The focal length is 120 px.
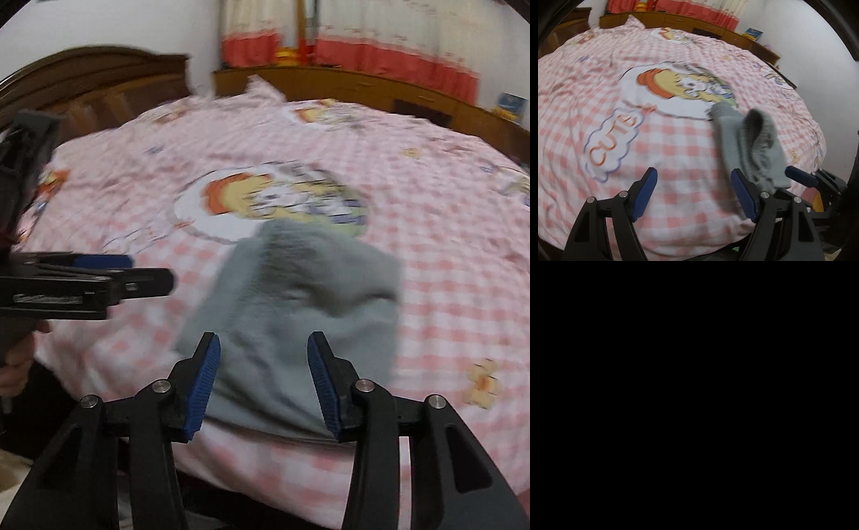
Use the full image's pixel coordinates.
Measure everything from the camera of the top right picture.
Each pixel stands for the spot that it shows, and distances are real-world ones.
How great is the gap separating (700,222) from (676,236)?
3.8 cm

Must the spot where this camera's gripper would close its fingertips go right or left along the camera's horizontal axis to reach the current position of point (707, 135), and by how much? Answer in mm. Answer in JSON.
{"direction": "right", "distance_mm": 24}

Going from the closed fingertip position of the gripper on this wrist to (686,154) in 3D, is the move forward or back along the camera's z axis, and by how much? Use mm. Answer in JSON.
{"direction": "forward", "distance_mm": 45}

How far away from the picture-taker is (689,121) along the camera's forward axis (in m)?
0.210

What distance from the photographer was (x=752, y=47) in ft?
5.407

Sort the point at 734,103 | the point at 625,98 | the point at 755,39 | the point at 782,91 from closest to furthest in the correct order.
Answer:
the point at 625,98 < the point at 734,103 < the point at 782,91 < the point at 755,39

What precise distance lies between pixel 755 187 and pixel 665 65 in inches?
16.19

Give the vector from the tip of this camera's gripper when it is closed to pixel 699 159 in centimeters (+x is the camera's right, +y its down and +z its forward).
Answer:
(0.9, -0.2, 4.9)

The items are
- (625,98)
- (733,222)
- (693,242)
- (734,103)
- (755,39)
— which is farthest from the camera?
(755,39)

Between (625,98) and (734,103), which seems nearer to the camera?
(625,98)

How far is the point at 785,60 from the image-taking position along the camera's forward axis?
1366mm

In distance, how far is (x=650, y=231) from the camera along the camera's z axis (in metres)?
0.112

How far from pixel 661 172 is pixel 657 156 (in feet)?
0.073

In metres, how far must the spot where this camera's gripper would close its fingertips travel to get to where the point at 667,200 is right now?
0.061

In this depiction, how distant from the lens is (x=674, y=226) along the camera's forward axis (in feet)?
0.412

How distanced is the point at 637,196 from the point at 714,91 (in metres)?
0.299

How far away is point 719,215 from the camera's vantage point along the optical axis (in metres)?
0.150

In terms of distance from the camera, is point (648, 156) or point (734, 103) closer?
point (648, 156)

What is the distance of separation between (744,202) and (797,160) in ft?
1.116

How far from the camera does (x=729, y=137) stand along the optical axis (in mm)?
194

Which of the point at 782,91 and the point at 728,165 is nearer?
the point at 728,165

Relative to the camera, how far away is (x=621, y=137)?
0.512 ft

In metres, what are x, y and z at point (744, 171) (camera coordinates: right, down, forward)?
(0.078, 0.052, 0.171)

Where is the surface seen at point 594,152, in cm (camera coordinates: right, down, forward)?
(-13.8, 2.1, 12.9)

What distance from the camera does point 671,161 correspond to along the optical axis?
0.164m

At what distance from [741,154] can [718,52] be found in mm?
629

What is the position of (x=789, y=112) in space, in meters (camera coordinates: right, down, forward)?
(0.444, -0.113, 0.437)
